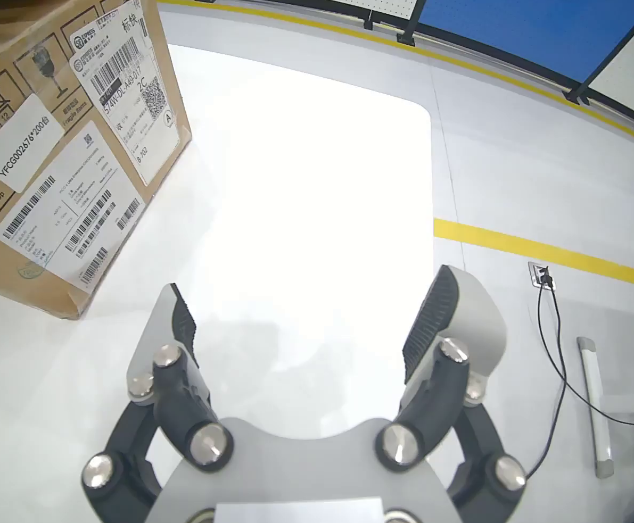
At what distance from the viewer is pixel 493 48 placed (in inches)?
69.86

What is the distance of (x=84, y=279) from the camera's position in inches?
7.93

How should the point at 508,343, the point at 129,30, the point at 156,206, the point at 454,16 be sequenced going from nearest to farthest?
1. the point at 129,30
2. the point at 156,206
3. the point at 508,343
4. the point at 454,16

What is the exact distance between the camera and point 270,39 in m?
1.631

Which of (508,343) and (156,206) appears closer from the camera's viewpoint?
(156,206)

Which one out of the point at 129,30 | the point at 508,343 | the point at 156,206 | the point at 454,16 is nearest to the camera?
the point at 129,30

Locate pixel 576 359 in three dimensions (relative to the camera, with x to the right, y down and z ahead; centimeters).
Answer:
(97.5, 37.3, 90.4)

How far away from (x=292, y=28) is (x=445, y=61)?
118.4 cm

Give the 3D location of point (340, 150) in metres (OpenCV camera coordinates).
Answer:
(0.029, -0.142, 0.332)

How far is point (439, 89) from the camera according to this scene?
166.3cm

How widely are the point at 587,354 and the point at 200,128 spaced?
4.573 feet

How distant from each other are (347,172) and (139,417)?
0.991 feet

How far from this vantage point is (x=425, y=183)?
331mm

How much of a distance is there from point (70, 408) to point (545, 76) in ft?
10.097

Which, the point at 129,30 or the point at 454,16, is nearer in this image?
the point at 129,30

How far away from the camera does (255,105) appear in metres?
0.346

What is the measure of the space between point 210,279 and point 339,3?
2.388 metres

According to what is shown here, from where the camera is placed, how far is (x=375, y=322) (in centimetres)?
24.0

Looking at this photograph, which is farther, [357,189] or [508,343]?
[508,343]

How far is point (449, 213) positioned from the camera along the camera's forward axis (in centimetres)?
115.5

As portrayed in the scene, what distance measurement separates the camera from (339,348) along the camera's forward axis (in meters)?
0.226

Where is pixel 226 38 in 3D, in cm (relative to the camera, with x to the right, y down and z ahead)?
(-59.7, -145.7, 157.4)

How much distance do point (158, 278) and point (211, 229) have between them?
2.56 inches
